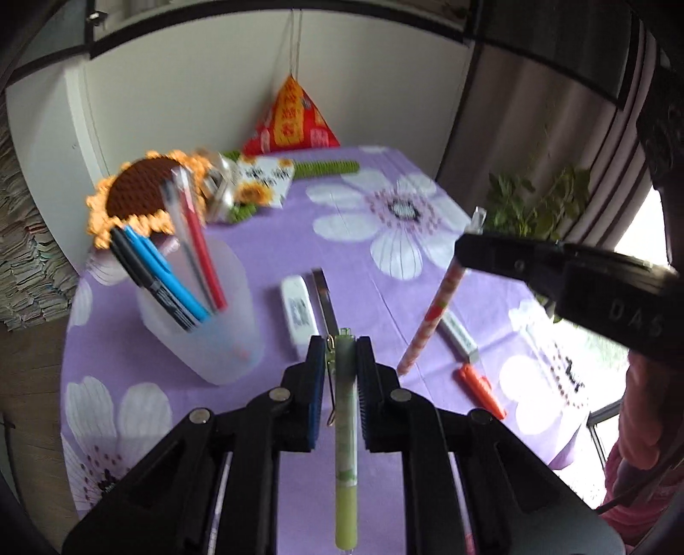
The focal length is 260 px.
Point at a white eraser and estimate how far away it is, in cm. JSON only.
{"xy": [300, 316], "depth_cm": 21.8}
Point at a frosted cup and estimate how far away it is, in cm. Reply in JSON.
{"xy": [224, 347], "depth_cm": 15.3}
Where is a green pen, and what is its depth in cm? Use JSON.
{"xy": [345, 343], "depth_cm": 12.1}
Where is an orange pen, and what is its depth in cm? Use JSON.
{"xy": [478, 384], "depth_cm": 19.8}
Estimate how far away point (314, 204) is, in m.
0.343
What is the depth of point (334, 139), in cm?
47.8
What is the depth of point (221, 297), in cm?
16.4
